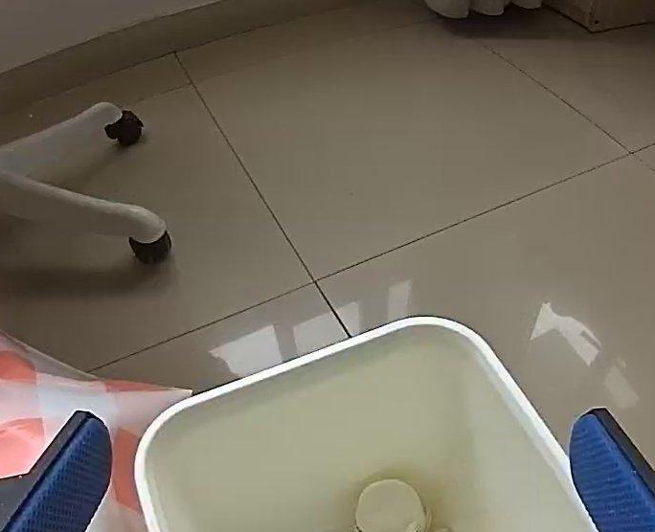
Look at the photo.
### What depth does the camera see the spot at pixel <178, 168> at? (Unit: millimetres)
935 mm

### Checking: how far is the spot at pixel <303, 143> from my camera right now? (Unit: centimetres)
96.0 cm

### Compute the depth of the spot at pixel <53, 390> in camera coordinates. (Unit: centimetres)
38.8 cm

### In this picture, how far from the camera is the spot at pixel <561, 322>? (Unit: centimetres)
68.5 cm

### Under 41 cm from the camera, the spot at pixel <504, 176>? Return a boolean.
false

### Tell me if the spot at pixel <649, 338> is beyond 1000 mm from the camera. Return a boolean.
false

